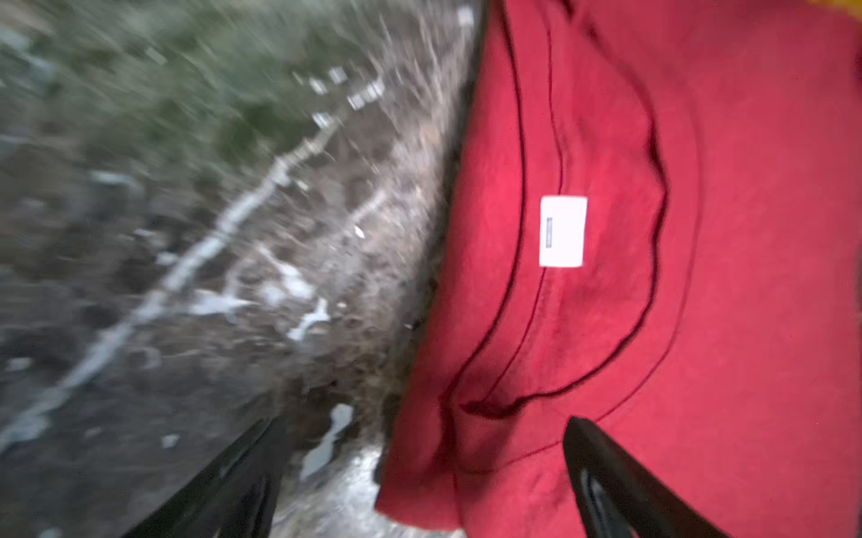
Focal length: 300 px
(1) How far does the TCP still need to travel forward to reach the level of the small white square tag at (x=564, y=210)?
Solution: 5.1 cm more.
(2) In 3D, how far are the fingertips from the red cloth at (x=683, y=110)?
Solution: It measures 15.6 cm.
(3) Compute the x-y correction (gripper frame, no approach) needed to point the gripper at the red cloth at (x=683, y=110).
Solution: You'd move 10.7 cm right and 8.4 cm up.
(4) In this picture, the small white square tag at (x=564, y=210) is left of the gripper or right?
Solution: Pretty sure it's right.
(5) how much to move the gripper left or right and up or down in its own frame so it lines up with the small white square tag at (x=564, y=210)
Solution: It's 5.4 cm right and 5.2 cm up.
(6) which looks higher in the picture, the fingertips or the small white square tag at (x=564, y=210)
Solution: The small white square tag at (x=564, y=210) is higher in the picture.
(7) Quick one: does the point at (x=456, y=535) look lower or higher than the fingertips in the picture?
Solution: The point at (x=456, y=535) is lower in the picture.
